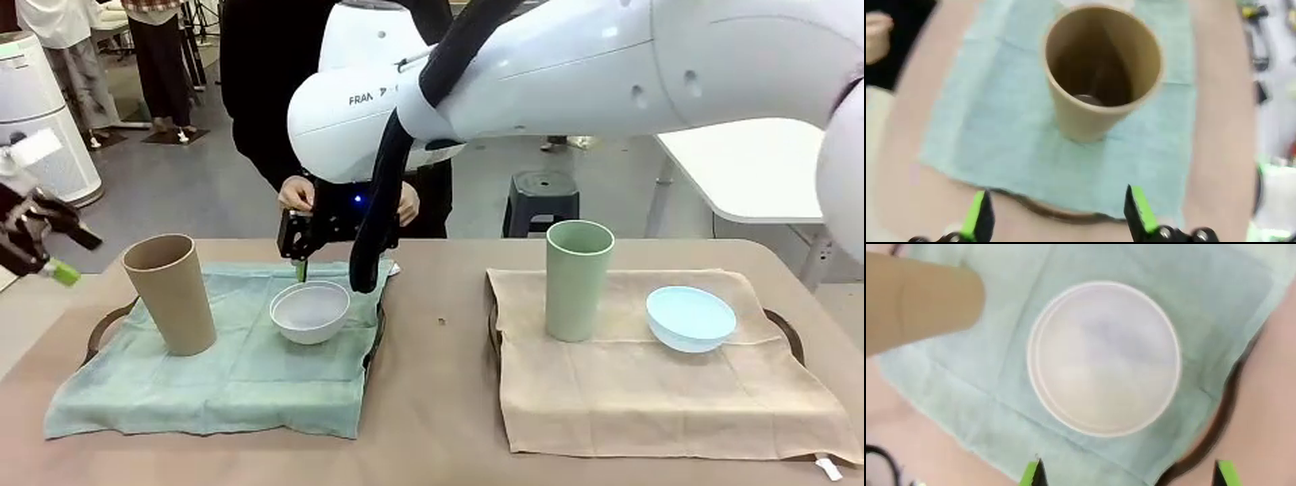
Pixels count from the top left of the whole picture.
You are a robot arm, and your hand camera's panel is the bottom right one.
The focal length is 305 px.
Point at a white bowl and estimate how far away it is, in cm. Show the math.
Pixel: (1103, 357)
Edge pixels: (1026, 359), (1181, 359)
Apparent size = 1181 - 1026 = 155 px
Actual size: about 12.4 cm
Depth = focal length * actual size / apparent size = 305 * 12.4 / 155 = 24.4 cm
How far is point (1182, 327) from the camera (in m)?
0.246
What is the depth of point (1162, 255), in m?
0.233
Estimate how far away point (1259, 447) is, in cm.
26.4
